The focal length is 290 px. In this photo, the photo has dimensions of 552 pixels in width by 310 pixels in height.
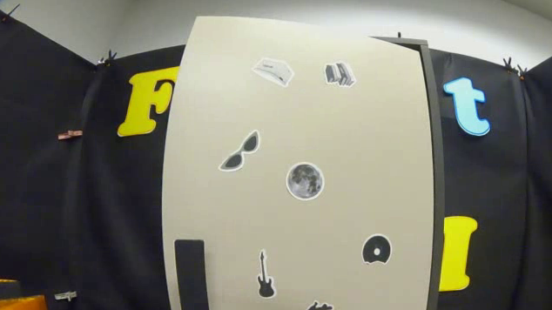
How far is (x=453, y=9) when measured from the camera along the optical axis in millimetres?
1006

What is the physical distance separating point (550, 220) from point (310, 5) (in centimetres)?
135.4

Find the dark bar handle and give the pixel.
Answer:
(193, 290)

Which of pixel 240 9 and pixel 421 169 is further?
pixel 240 9

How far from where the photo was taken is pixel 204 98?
1.191 ft

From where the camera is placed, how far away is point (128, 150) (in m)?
0.80

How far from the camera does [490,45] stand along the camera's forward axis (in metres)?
0.94

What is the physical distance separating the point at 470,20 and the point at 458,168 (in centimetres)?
90.4

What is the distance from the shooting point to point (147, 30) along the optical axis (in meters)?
0.94

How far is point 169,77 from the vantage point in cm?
87.5

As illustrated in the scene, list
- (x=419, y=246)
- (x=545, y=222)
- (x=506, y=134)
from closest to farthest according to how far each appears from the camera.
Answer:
(x=419, y=246) < (x=545, y=222) < (x=506, y=134)

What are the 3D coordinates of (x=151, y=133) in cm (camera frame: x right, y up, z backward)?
(-39.1, 9.0, -82.3)

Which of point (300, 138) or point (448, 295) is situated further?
point (448, 295)

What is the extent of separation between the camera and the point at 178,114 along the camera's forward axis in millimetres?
355

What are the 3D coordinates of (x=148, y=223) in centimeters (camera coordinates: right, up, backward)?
(-38.9, -21.0, -75.4)

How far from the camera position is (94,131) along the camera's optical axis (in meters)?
0.80

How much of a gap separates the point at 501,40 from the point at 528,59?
17.4cm

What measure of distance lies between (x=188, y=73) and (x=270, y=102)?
0.13 meters
